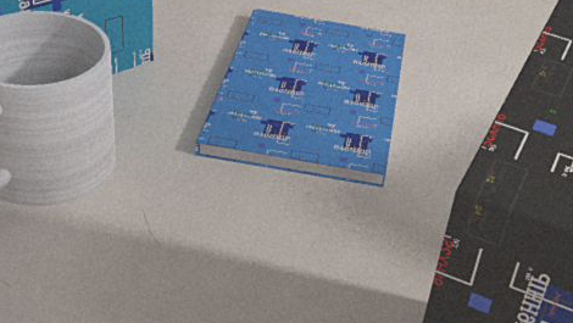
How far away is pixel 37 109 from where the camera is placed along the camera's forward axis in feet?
1.706

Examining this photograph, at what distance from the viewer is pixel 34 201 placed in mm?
562

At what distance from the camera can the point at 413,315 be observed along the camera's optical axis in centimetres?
51.6

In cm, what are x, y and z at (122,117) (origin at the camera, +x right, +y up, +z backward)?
(-11.3, 3.1, -64.0)

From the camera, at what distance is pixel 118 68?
0.680 metres

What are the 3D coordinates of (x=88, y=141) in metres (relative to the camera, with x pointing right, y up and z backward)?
(-0.118, 0.012, -0.552)

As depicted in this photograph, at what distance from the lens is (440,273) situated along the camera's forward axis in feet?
0.948

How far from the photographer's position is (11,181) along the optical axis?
55.4 cm

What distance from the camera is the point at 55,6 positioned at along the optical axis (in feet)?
2.021

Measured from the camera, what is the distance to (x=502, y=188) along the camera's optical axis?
269 mm

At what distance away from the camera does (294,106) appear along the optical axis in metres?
0.647
